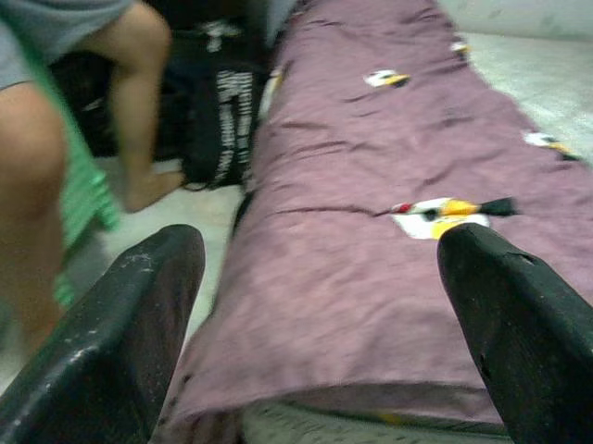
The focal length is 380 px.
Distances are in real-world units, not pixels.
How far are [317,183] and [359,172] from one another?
0.059 meters

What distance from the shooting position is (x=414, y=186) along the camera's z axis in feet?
1.433

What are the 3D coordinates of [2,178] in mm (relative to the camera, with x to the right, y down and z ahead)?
(-318, -45, 402)

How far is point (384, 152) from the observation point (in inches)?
19.78

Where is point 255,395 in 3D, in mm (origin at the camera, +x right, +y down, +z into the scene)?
(-30, 121, 258)

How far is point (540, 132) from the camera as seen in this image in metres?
0.609

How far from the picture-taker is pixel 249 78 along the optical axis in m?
1.079

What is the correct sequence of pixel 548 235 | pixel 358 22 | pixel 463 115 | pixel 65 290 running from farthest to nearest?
1. pixel 358 22
2. pixel 65 290
3. pixel 463 115
4. pixel 548 235

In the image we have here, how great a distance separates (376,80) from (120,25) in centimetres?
53.2

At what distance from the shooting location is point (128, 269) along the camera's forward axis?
6.9 cm

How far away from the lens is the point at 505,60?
1047 millimetres

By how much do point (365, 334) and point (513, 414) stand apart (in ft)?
0.650

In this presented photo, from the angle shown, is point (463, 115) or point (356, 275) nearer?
point (356, 275)

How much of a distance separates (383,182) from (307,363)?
25.3cm

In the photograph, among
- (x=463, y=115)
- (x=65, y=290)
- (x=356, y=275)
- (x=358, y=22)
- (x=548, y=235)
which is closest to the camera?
(x=356, y=275)

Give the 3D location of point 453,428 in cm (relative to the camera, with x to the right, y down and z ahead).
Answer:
(11.7, 15.8, 28.1)

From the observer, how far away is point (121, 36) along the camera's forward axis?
2.539 ft

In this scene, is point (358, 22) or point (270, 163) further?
point (358, 22)

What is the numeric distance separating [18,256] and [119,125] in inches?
18.35

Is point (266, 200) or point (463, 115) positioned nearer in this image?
point (266, 200)

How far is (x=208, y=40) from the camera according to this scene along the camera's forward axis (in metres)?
1.061

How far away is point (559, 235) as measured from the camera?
369 mm

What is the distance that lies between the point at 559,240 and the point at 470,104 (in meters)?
0.384
